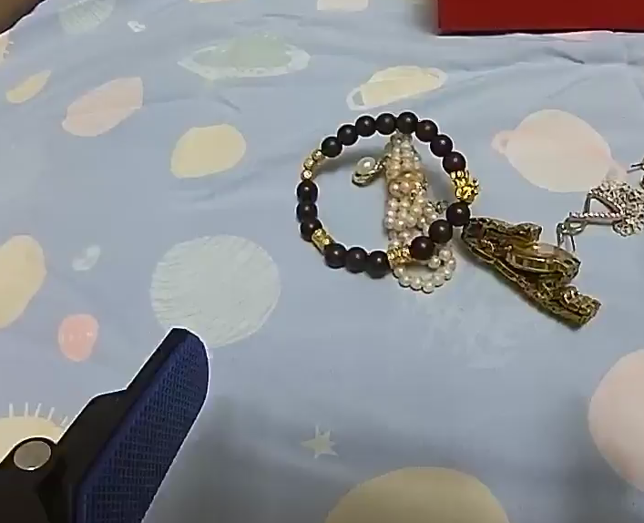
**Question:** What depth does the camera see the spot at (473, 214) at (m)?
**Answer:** 0.192 metres

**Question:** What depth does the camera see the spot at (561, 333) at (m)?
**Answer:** 0.162 metres

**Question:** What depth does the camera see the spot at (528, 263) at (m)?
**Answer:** 0.167 metres

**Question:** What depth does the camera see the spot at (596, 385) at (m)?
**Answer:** 0.150 metres

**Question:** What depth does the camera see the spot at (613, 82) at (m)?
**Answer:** 0.214 metres

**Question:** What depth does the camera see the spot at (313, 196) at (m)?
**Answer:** 0.209 metres

